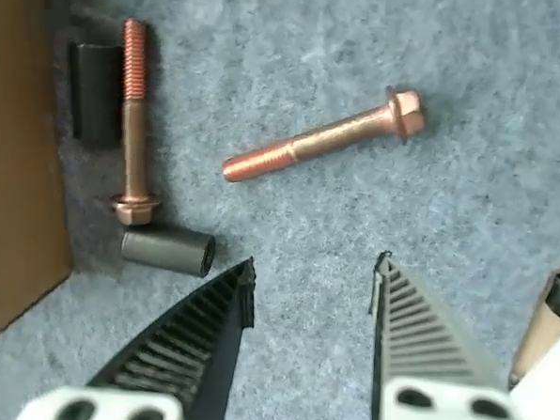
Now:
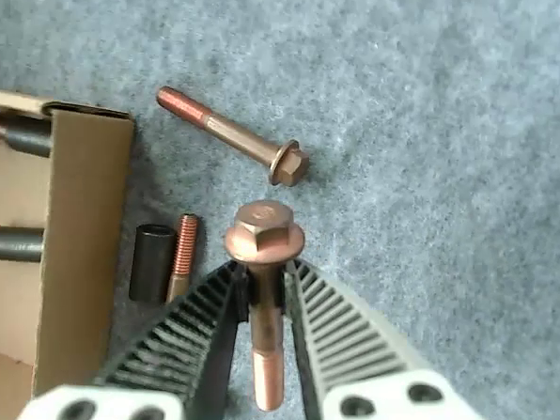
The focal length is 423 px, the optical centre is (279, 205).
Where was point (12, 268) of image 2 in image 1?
out of view
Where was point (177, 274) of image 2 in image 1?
[130, 100]
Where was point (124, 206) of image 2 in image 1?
[46, 24]
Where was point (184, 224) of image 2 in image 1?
[128, 31]
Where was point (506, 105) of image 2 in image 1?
out of view
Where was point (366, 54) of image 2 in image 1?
out of view
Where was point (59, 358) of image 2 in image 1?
[1, 214]
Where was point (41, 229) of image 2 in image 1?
out of view
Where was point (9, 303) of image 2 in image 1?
out of view
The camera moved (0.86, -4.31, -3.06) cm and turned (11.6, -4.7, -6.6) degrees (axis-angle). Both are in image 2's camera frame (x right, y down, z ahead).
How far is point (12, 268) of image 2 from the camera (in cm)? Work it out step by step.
Match in image 1: out of view, so can't triangulate
Estimated depth: about 23.2 cm
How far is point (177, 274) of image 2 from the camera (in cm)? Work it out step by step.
Match in image 1: (130, 100)
Lens distortion: small
With the camera's turn undone = (130, 100) rotated by (-11.6, 4.7, 6.6) degrees = (179, 176)
Parallax in y = 176 - 274 = -98 px
Pixels from centre = 176 - 205 = -29 px
Depth = (focal length * move down - pixels from centre * move ahead) / parallax = (423 * (-4.31) - (-29) * (-3.06)) / (-98) = (-1823.13 - 88.74) / (-98) = -1911.87 / (-98) = 19.5 cm
